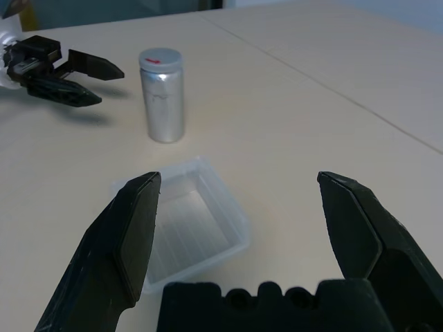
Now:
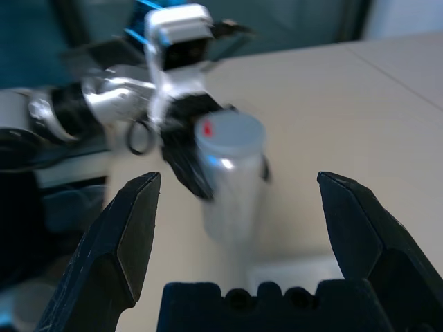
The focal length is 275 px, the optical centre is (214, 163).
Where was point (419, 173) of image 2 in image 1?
[268, 105]
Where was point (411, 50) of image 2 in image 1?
[260, 20]
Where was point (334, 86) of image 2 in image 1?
[198, 48]
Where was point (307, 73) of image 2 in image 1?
[173, 38]
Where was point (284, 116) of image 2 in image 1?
hidden
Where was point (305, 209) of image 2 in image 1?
[176, 145]
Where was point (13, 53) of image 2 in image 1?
out of view
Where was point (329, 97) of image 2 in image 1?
[193, 56]
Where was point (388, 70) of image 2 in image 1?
[243, 35]
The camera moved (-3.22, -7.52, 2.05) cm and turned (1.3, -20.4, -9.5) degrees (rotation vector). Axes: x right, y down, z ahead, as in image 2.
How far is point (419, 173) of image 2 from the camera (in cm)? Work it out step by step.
Match in image 1: (268, 105)
Lens distortion: small
Without the rotation = (268, 105) rotated by (-1.3, 20.4, 9.5) degrees = (392, 123)
Parallax in y = 123 - 173 = -50 px
Pixels from centre = 123 - 163 = -40 px
Depth = (focal length * move down - pixels from centre * move ahead) / parallax = (275 * (-7.52) - (-40) * 2.05) / (-50) = (-2068 - (-82)) / (-50) = -1986 / (-50) = 39.7 cm
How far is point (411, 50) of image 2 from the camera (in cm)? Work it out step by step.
Match in image 1: (260, 20)
Lens distortion: small
Without the rotation = (260, 20) rotated by (-1.3, 20.4, 9.5) degrees = (398, 26)
Parallax in y = 26 - 50 = -24 px
Pixels from centre = 26 - 163 = -137 px
Depth = (focal length * move down - pixels from centre * move ahead) / parallax = (275 * (-7.52) - (-137) * 2.05) / (-24) = (-2068 - (-280.85)) / (-24) = -1787.15 / (-24) = 74.5 cm
